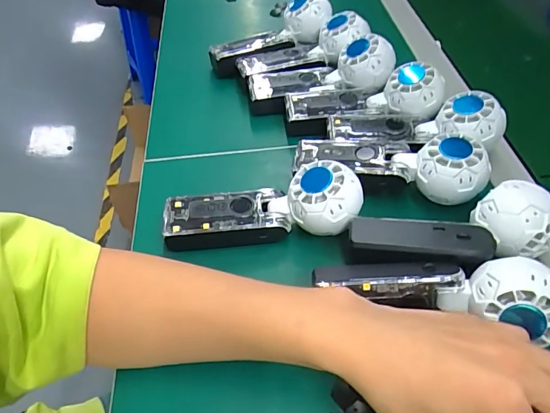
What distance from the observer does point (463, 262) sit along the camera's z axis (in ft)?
1.050

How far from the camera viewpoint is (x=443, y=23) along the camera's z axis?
95.4cm

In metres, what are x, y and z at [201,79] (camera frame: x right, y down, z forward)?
(-0.128, -0.223, 0.751)

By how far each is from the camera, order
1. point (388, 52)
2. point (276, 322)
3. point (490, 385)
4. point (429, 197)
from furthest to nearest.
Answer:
point (388, 52)
point (429, 197)
point (276, 322)
point (490, 385)

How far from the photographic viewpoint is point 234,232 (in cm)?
36.2

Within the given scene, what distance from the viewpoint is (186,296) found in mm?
278

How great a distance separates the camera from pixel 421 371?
0.230 m

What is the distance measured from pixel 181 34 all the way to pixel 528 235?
25.56 inches

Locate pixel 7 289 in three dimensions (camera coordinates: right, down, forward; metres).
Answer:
(-0.158, 0.049, 0.254)

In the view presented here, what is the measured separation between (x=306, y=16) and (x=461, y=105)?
227 mm

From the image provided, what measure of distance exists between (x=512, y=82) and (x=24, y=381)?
134.3 centimetres

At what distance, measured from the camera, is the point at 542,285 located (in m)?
0.279

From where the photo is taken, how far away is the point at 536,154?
1348mm

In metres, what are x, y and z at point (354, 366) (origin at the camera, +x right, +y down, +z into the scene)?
(0.045, 0.090, 0.241)

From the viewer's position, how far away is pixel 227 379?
31.1 centimetres

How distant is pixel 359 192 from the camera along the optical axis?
357 millimetres

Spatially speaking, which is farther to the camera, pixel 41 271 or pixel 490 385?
pixel 41 271

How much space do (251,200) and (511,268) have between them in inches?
8.02

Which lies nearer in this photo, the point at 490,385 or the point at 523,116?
the point at 490,385

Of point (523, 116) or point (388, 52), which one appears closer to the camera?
point (388, 52)

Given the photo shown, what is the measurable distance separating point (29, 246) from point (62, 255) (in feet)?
0.071

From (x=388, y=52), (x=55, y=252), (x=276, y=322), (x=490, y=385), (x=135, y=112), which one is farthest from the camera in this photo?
(x=135, y=112)

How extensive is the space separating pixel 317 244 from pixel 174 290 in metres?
0.142
